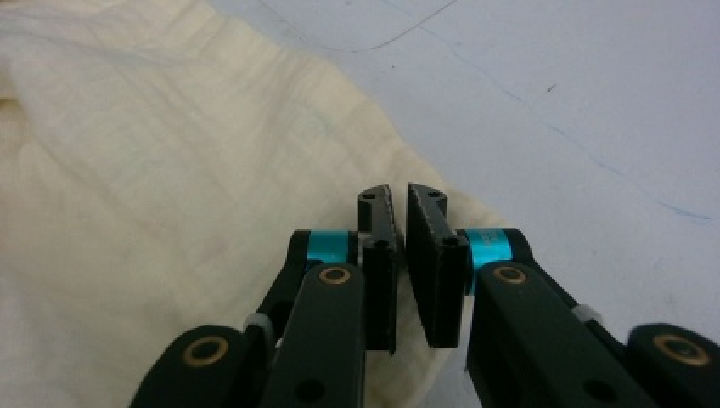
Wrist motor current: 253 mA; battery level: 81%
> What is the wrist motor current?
The wrist motor current is 253 mA.
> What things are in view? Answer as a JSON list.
["robot gripper", "cream cloth", "pale surface"]
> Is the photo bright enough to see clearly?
Yes, the scene is lit well enough to make out the main things in view.
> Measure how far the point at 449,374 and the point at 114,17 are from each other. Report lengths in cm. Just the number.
18.3
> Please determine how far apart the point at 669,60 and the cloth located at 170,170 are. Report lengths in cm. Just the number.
17.5
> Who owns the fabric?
Can't tell from the photo.
